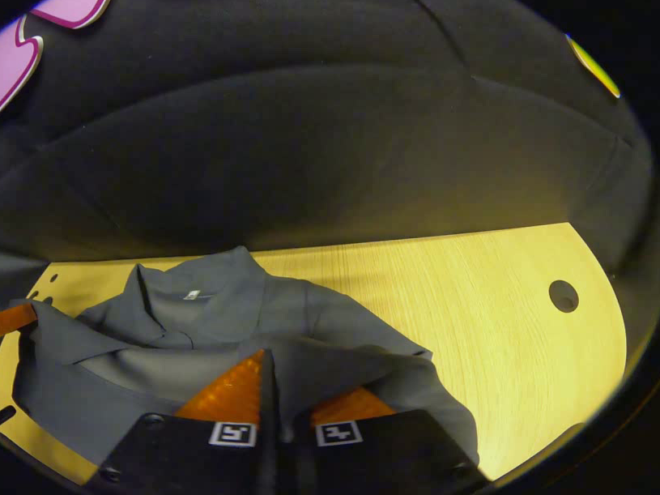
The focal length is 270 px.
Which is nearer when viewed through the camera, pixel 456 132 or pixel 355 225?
pixel 456 132

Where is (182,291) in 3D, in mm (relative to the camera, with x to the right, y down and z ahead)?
(-181, 64, 282)

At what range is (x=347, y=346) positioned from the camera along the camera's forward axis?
8.54 inches

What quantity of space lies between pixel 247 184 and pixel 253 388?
174 millimetres

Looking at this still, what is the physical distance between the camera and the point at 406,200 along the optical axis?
24.7cm

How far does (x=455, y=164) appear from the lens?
20.2cm

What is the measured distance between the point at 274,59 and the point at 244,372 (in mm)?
189

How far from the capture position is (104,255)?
1.003ft

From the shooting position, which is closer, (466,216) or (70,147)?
(70,147)

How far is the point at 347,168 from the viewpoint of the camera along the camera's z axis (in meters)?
0.199

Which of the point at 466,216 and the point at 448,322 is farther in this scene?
the point at 466,216

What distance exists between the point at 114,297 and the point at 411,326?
15.17 inches

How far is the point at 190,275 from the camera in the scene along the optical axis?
0.978 ft

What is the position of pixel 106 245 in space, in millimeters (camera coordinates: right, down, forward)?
(-322, -1, 276)

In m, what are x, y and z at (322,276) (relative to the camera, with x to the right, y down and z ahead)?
(-0.008, 0.038, 0.296)

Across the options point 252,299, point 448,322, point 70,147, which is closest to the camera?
point 70,147

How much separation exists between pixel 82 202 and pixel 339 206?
27.9 centimetres

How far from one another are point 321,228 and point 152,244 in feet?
0.722

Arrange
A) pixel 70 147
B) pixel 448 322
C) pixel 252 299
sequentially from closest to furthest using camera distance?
pixel 70 147
pixel 448 322
pixel 252 299

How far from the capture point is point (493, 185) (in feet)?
0.761

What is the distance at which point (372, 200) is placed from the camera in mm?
243

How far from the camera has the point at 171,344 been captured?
0.739ft

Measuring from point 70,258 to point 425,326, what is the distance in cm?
59.3
